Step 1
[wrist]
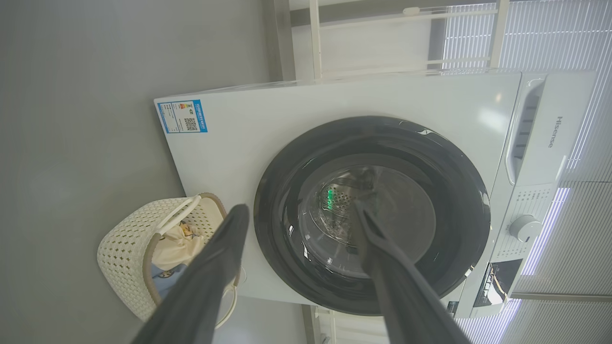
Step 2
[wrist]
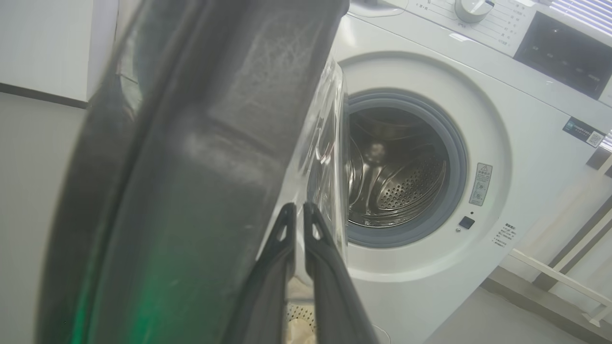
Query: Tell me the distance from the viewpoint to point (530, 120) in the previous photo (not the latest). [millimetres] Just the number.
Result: 390
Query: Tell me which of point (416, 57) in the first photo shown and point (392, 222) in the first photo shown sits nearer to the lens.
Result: point (392, 222) in the first photo shown
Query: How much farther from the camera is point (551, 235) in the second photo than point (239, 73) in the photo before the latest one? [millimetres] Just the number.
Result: 325
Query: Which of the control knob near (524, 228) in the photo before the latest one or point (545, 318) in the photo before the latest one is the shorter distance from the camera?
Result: control knob near (524, 228) in the photo before the latest one
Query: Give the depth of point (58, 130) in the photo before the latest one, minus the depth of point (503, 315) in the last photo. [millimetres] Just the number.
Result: -748
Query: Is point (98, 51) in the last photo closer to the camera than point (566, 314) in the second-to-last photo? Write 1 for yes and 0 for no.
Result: 1
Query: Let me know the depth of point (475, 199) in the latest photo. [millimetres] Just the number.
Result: 460
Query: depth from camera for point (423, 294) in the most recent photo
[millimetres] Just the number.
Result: 525
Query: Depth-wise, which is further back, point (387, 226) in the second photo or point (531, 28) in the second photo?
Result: point (387, 226) in the second photo
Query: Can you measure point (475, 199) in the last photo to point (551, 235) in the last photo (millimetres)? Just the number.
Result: 1286
